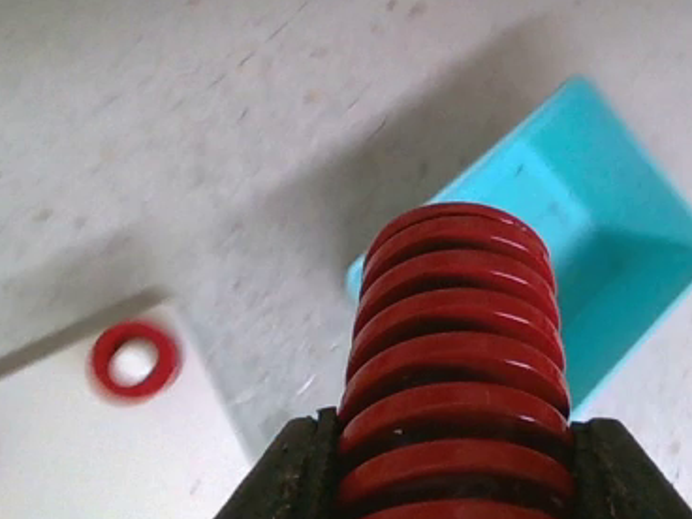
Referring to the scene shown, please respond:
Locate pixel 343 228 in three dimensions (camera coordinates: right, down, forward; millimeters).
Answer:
(-1, -16, 364)

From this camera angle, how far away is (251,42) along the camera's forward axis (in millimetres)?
368

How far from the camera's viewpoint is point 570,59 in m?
0.393

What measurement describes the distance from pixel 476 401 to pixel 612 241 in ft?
1.041

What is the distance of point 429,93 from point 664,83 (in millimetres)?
144

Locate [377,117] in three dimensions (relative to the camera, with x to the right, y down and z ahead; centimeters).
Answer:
(1.6, -7.3, 37.3)

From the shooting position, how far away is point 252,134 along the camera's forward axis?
0.363m

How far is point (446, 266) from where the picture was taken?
10.2 cm

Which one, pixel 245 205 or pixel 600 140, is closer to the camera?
pixel 600 140

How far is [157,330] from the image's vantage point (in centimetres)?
28.1

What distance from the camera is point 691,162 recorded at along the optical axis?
1.305 ft

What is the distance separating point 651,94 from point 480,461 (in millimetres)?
376

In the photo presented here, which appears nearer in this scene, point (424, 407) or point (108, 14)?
point (424, 407)

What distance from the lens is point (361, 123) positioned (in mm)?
372

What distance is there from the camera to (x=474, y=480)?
80 millimetres

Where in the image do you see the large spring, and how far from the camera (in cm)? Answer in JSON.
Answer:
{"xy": [448, 382], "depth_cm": 9.2}

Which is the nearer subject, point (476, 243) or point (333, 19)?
point (476, 243)

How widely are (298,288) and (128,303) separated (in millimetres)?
75
